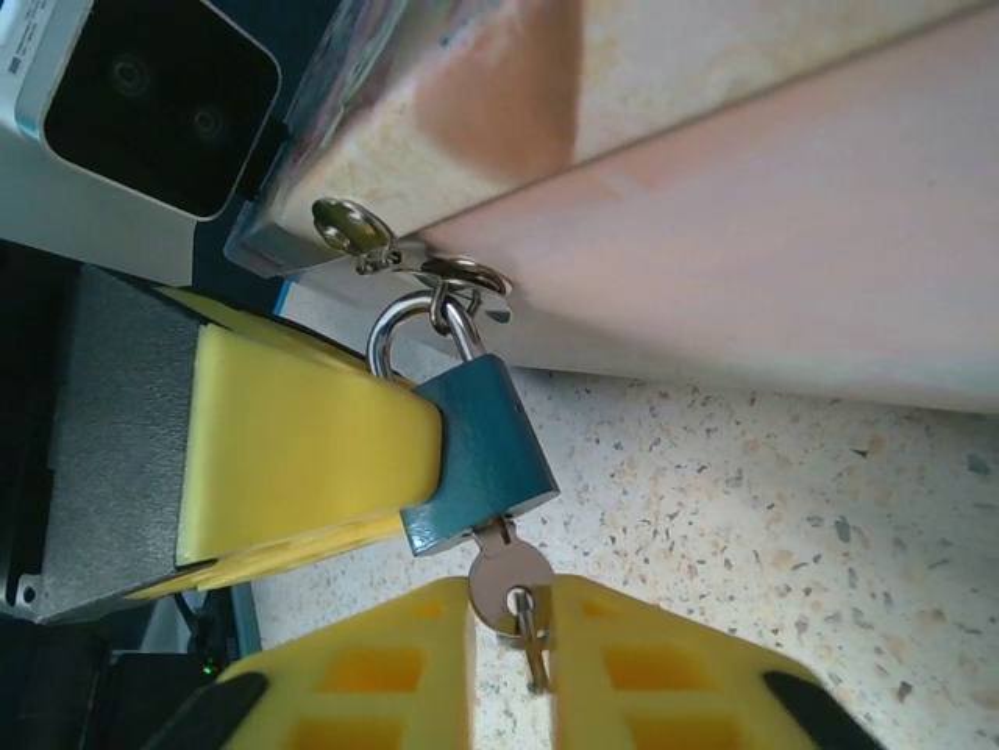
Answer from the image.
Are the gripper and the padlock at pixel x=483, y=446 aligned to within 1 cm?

No

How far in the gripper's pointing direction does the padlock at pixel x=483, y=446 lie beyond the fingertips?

Around 1.1 cm

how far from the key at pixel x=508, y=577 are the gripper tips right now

Around 0.6 cm

